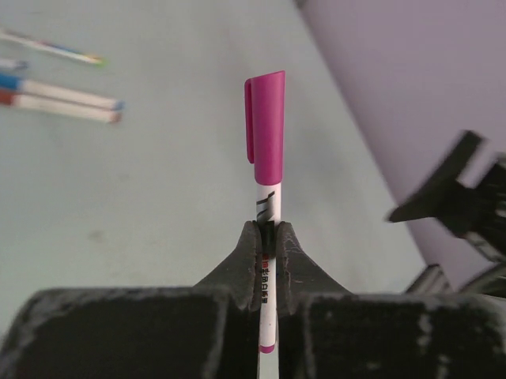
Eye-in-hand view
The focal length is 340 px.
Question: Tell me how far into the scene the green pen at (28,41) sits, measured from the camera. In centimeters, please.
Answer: About 34.1 centimeters from the camera.

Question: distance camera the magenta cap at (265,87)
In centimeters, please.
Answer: Around 11.6 centimeters.

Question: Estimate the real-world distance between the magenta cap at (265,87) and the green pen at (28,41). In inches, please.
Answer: Looks like 14.0 inches.

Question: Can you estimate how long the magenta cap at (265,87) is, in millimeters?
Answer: I'd guess 40 millimeters.

